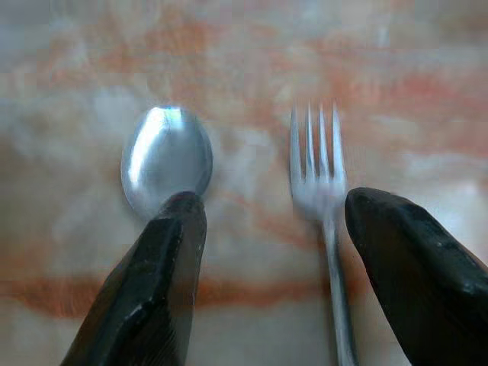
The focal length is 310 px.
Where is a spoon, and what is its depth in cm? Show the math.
Position in the image: (166, 158)
Edge pixels: (121, 177), (207, 137)
Size in the image = √((207 − 121)² + (177 − 137)²) = 95 px
Actual size ≈ 4.2 cm
Depth = focal length × actual size / size in the image = 310 × 4.2 / 95 = 13.7 cm
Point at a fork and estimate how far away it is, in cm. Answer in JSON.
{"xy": [317, 194], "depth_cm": 12.7}
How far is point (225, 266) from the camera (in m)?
0.111
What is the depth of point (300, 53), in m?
0.211
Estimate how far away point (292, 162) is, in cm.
14.0
